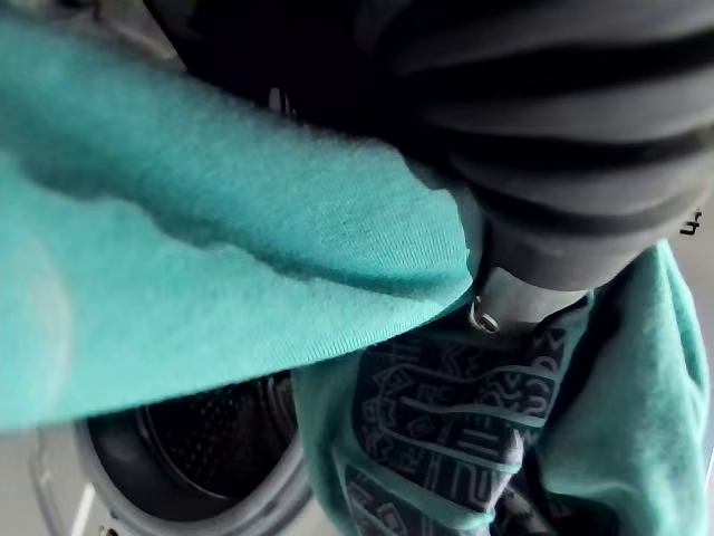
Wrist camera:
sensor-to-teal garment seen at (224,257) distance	2.5 in
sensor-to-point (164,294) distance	2.3 in
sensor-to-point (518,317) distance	3.3 in
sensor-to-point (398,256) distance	2.6 in
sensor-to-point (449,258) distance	2.9 in
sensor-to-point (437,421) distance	3.1 in
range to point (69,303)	2.3 in
